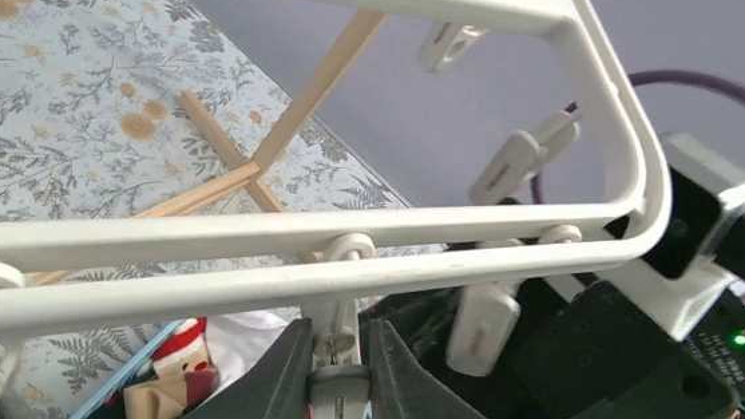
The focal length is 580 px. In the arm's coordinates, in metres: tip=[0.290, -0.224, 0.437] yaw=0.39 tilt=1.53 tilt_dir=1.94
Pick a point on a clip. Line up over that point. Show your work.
Clip: at (339, 399)
Where the gripper would land: (340, 327)
Gap right in the image ≈ -0.004 m
Gap up in the image ≈ -0.023 m
Image right, in the arm's axes = (cos(yaw), sin(yaw)) = (cos(0.39), sin(0.39)) = (0.925, 0.380)
Image up, in the arm's axes = (-sin(yaw), cos(yaw)) = (-0.380, 0.925)
Move = gap right * image right + gap up * image up = -0.004 * (0.925, 0.380) + (-0.023) * (-0.380, 0.925) = (0.005, -0.023) m
New position = tip + move = (0.290, -0.224) + (0.005, -0.023) = (0.295, -0.247) m
Length of the move = sqrt(0.005^2 + (-0.023)^2) = 0.024 m
Lined up to begin with (within 0.02 m)? 0.024 >= 0.02, so no
